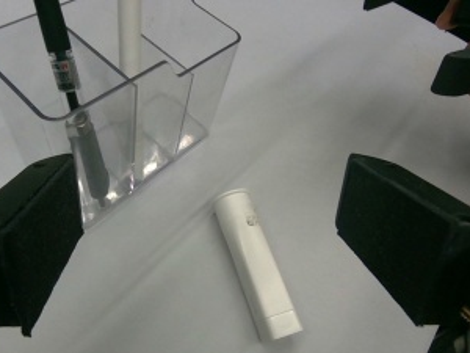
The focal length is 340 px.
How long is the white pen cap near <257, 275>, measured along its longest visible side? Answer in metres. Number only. 0.090
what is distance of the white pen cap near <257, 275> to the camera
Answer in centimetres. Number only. 19.5
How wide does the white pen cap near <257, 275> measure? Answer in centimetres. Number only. 2.4
